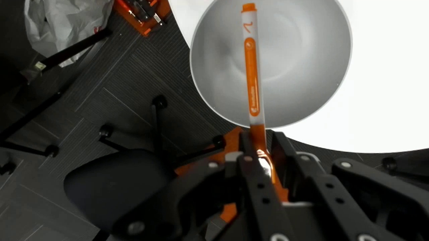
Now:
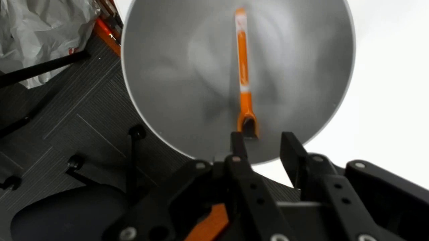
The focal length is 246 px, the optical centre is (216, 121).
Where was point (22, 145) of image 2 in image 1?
[57, 117]
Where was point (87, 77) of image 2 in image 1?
[110, 53]
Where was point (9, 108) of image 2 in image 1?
[42, 85]
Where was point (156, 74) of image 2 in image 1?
[209, 68]
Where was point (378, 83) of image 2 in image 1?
[372, 64]
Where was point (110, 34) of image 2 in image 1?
[130, 11]
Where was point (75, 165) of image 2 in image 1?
[106, 133]
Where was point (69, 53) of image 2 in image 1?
[95, 31]
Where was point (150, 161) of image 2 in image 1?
[172, 127]
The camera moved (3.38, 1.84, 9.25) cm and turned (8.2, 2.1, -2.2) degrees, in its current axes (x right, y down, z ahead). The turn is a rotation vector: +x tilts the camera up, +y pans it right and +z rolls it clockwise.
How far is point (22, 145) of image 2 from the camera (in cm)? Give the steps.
Same point in image 1: (57, 117)
Lens distortion: small
With the camera's turn undone = (57, 117) rotated by (-8.2, -2.1, 2.2) degrees = (42, 146)
Shift in x = 42 - 22 = 20 px
Pixels from centre = 42 - 216 = -174 px
Depth = (focal length * move right - pixels from centre * move ahead) / shift = (246 * 3.38 - (-174) * 9.25) / 20 = (831.48 - (-1609.5)) / 20 = 2440.98 / 20 = 122.0 cm
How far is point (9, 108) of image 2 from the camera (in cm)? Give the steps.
Same point in image 1: (42, 85)
Lens distortion: small
With the camera's turn undone = (42, 85) rotated by (-8.2, -2.1, 2.2) degrees = (31, 113)
Shift in x = 31 - 9 = 22 px
Pixels from centre = 31 - 216 = -185 px
Depth = (focal length * move right - pixels from centre * move ahead) / shift = (246 * 3.38 - (-185) * 9.25) / 22 = (831.48 - (-1711.25)) / 22 = 2542.73 / 22 = 115.6 cm
